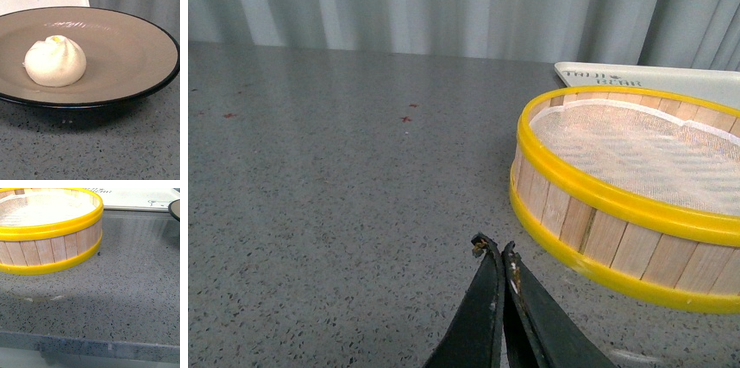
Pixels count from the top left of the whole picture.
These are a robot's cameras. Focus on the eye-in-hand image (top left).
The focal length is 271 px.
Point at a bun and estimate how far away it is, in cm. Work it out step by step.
Pixel: (55, 61)
Endpoints: (28, 75), (81, 49)
Size in the image = sqrt((81 - 28)^2 + (75 - 49)^2) = 59 px
Physical size: about 5.5 cm
Distance = focal length * physical size / size in the image = 271 * 5.5 / 59 = 25.3 cm
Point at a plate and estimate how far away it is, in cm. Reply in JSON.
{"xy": [132, 55], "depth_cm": 29.5}
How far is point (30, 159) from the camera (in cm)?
20.4
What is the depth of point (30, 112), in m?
0.253
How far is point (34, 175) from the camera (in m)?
0.192
